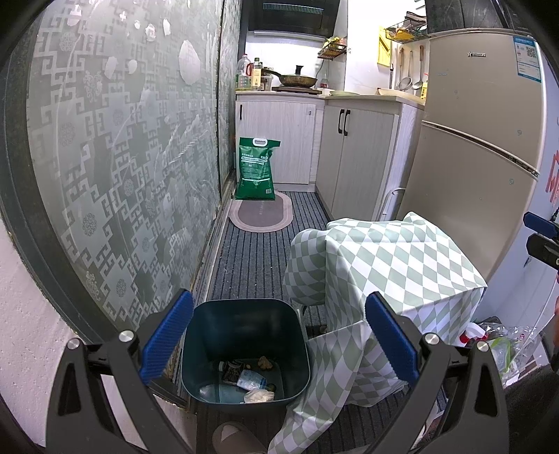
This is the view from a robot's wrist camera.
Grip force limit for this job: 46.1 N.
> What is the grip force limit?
The grip force limit is 46.1 N.
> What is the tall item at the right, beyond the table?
It is a refrigerator.
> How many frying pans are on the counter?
There is one frying pan on the counter.
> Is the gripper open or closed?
It is open.
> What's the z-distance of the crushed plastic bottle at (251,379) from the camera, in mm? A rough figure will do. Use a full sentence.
Measured from the camera, the crushed plastic bottle at (251,379) is 492 mm away.
